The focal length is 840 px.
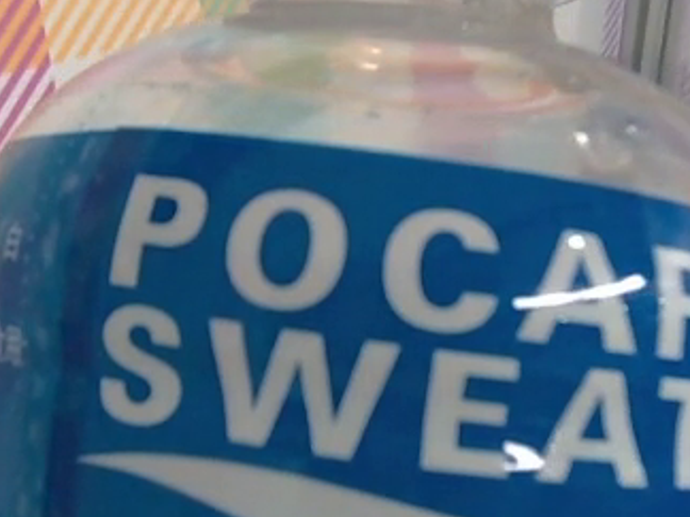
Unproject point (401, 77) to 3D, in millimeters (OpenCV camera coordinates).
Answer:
(4, -13, 61)

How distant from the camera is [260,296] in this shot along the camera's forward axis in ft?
0.17

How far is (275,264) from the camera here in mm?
51

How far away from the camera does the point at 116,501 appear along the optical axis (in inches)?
1.99

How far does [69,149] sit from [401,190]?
2.4cm

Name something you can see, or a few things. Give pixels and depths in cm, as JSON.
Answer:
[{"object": "blue bottle", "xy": [360, 430], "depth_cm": 4.9}]

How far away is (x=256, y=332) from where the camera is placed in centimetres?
5.0

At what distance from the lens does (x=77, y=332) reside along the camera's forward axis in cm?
5.3

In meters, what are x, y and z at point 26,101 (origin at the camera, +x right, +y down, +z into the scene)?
(-0.153, -0.076, 0.399)

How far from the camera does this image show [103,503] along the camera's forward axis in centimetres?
5.1

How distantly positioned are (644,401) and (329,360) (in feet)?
0.06

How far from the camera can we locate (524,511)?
0.05m

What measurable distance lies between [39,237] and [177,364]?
1.5 centimetres

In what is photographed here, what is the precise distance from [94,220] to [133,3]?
1.303 ft

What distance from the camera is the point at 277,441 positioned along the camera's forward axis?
49 millimetres
